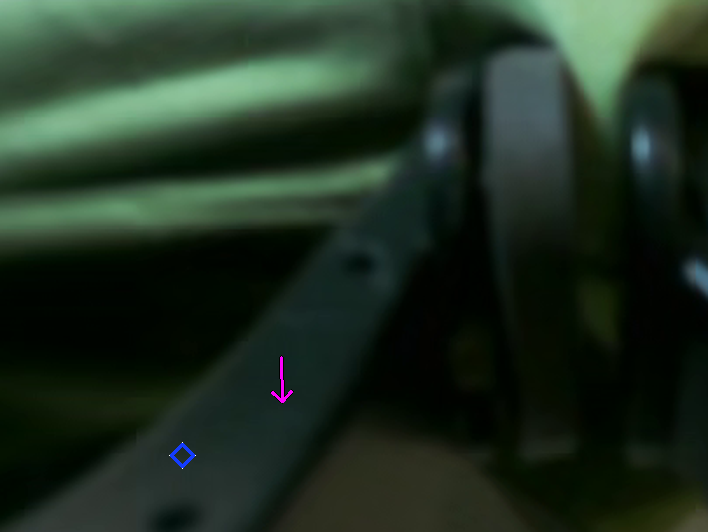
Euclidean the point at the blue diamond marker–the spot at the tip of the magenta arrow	0.8cm
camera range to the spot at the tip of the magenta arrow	7.3cm
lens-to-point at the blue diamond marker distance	7.0cm
